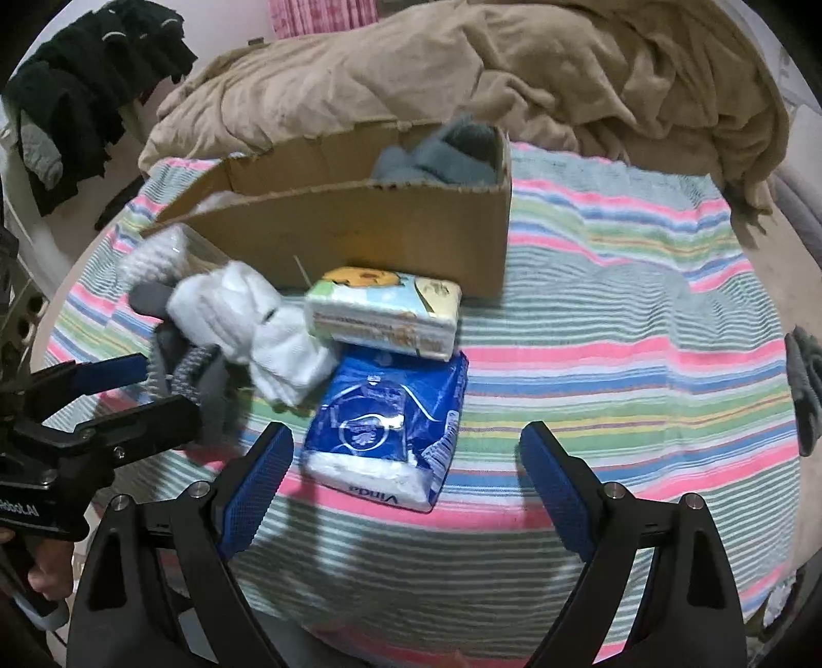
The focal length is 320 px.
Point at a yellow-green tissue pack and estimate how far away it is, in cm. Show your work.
Pixel: (386, 313)
Edges: (306, 297), (457, 323)
Size in pixels = √((457 - 306)² + (323 - 297)²) = 153 px
Real size ≈ 6.3 cm
Depth = focal length × real size / size in pixels = 320 × 6.3 / 153 = 13.2 cm
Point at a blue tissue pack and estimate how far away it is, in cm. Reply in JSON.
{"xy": [390, 416], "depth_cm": 12.1}
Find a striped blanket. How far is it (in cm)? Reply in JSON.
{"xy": [641, 334], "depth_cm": 14.3}
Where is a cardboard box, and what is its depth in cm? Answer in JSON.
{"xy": [390, 220], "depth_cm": 13.4}
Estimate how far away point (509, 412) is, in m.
0.14
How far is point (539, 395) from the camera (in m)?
0.14
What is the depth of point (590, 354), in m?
0.14
